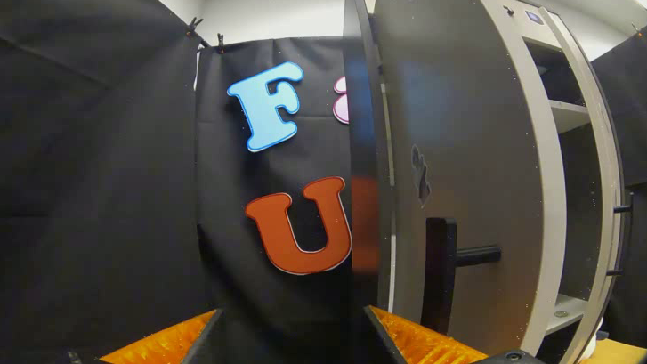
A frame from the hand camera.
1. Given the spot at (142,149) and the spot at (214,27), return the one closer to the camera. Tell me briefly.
The nearer one is the spot at (142,149).
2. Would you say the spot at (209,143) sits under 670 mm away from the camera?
No.
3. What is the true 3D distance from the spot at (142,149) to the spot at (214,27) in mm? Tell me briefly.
I get 1263 mm.
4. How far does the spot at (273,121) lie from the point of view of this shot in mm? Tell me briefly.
Its depth is about 933 mm.
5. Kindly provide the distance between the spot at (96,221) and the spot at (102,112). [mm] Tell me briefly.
279 mm
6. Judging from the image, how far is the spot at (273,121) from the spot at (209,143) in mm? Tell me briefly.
Roughly 233 mm.
